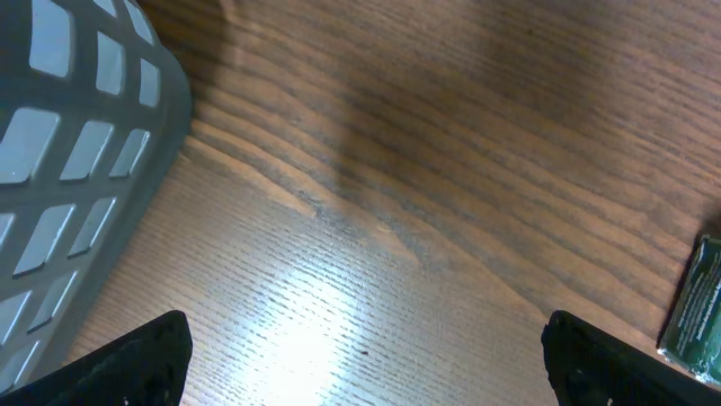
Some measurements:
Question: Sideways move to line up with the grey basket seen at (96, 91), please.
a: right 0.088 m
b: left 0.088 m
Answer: b: left 0.088 m

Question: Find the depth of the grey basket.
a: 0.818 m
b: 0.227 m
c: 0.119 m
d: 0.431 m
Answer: c: 0.119 m

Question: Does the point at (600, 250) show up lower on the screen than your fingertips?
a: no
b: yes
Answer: a: no

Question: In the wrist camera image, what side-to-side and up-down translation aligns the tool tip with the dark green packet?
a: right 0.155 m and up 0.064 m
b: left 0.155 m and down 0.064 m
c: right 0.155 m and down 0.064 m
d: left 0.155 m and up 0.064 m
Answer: c: right 0.155 m and down 0.064 m

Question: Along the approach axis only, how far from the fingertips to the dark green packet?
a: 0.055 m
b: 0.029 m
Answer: a: 0.055 m

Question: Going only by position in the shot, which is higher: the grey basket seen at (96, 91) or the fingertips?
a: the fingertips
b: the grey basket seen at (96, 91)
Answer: b: the grey basket seen at (96, 91)

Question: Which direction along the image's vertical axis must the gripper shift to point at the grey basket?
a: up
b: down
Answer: a: up

